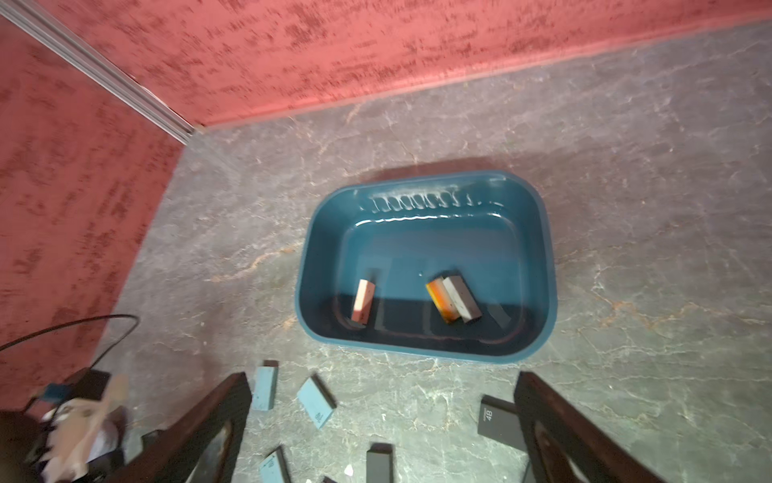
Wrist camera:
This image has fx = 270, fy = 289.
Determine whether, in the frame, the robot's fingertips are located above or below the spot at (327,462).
In the frame, the robot's fingertips are above the spot at (327,462).
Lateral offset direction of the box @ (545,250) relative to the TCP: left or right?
The box @ (545,250)? right.
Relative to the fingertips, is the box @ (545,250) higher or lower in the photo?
In the photo, the box @ (545,250) appears higher than the fingertips.
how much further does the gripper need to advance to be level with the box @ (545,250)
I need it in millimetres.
Close to 133 millimetres.
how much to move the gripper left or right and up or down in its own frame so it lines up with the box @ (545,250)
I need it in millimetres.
It's 134 millimetres to the right and 21 millimetres down in the gripper's frame.
